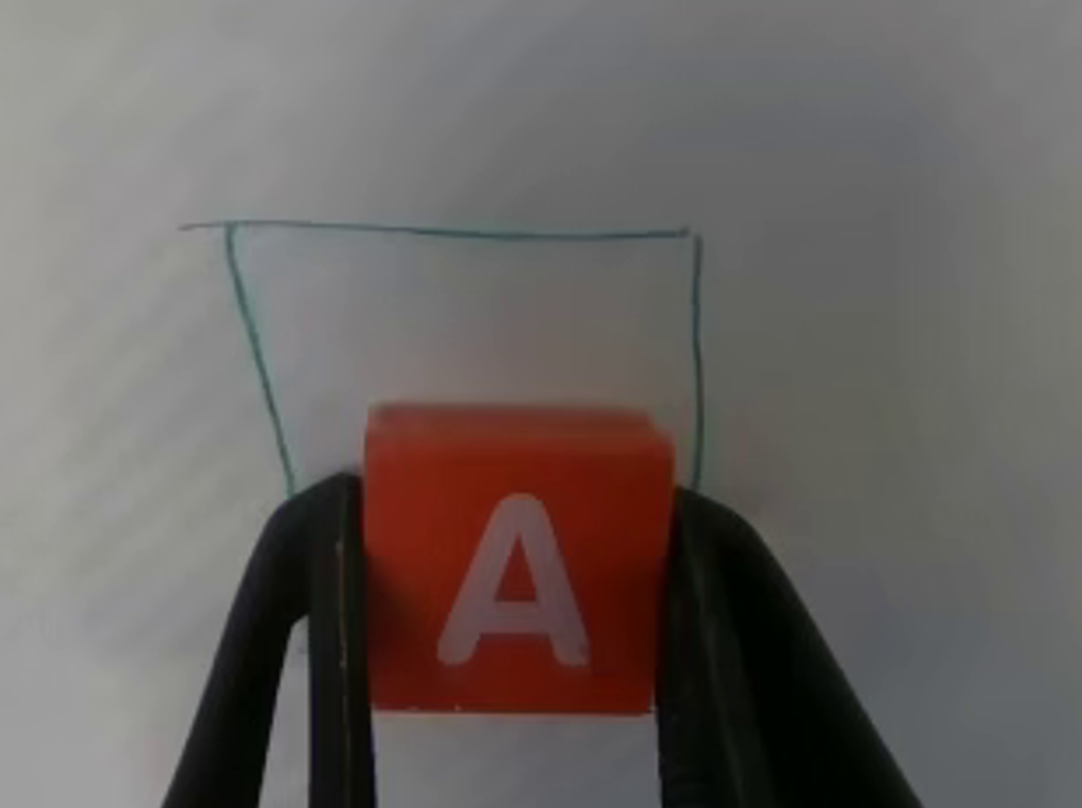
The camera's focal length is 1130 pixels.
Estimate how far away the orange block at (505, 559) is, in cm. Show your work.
Physical span ~ 2.8 cm
Edges: (369, 559), (663, 559)
Span in the image = 663 - 369 = 294 px
Depth = focal length * physical span / span in the image = 1130 * 2.8 / 294 = 10.8 cm
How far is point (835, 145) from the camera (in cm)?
11.2
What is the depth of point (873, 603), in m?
0.13
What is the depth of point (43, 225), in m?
0.12
